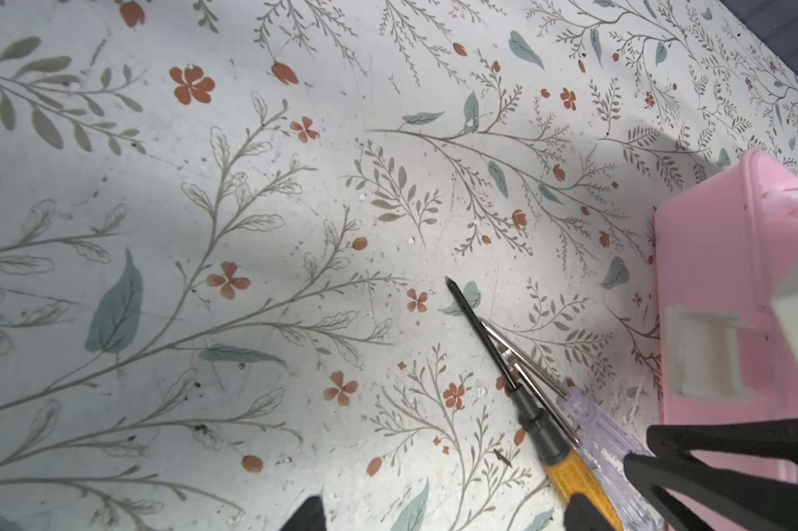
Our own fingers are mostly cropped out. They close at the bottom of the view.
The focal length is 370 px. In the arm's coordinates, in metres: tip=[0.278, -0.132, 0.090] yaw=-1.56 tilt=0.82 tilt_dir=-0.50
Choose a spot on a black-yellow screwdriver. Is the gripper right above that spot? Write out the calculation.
Black-yellow screwdriver: pixel (572, 479)
Where the gripper would land: (359, 468)
Offset right in the image ≈ 0.109 m
Offset up in the image ≈ -0.012 m
Image right, in the arm's axes = (cos(yaw), sin(yaw)) = (cos(-1.56), sin(-1.56)) = (0.011, -1.000)
Image up, in the arm's axes = (-sin(yaw), cos(yaw)) = (1.000, 0.011)
Move = offset right · image right + offset up · image up = 0.109 · (0.011, -1.000) + (-0.012) · (1.000, 0.011) = (-0.011, -0.109) m
New position = tip + move = (0.278, -0.132) + (-0.011, -0.109) = (0.267, -0.241) m
Length of the move = √((-0.011)² + (-0.109)²) = 0.110 m
Lined up (within 0.02 m)? 0.110 ≥ 0.02, so no
